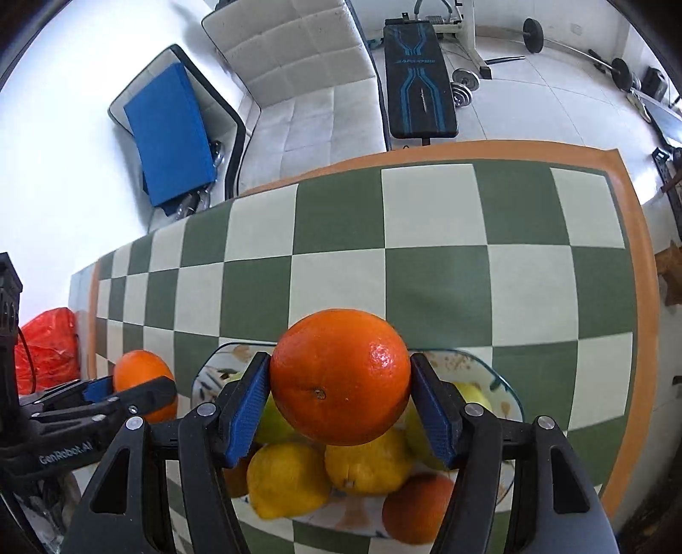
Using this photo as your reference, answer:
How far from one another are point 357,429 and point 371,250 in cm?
14.2

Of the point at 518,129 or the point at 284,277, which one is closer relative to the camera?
the point at 284,277

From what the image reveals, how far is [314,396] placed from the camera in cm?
9.0

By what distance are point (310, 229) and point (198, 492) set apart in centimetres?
20.7

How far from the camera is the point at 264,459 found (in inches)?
5.69

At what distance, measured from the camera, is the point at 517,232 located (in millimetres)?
166

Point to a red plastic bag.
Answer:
(49, 347)

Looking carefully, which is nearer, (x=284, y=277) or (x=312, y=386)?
(x=312, y=386)

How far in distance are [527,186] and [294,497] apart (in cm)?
29.0

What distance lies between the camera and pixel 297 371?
0.306 ft

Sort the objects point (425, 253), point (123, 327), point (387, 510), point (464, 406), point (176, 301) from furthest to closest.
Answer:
1. point (123, 327)
2. point (176, 301)
3. point (425, 253)
4. point (387, 510)
5. point (464, 406)

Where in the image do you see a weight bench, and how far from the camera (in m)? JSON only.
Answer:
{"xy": [418, 85], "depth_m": 0.854}

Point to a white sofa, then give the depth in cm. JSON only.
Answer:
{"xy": [299, 68], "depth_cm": 56.8}

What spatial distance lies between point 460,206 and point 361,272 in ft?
0.316

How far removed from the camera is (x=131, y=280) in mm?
317

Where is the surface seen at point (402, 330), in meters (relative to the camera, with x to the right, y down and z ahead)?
(0.046, 0.030, 0.186)

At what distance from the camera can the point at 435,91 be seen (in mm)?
833

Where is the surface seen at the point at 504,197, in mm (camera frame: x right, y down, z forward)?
(134, -75, 173)

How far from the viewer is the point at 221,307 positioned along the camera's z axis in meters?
0.242

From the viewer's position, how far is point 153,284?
29.1 cm
